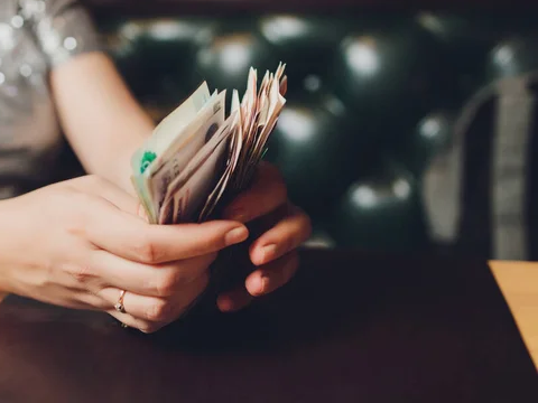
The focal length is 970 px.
Query: i need the depth for the money held in hands
(in m) Answer in a sentence.
Result: Along the camera's viewing axis, the money held in hands is 0.550 m out.
Query: i need the depth for point <73, 228>
(in m) Answer in a sentence.
Result: Along the camera's viewing axis, point <73, 228> is 0.601 m out.
Query: i need the depth for point <34, 212>
(in m) Answer in a sentence.
Result: Along the camera's viewing axis, point <34, 212> is 0.625 m out.
Query: i need the depth for point <196, 268>
(in m) Answer in a sentence.
Result: Along the camera's viewing axis, point <196, 268> is 0.584 m out.
Query: i need the depth for point <169, 233>
(in m) Answer in a sentence.
Result: Along the camera's viewing axis, point <169, 233> is 0.563 m out.
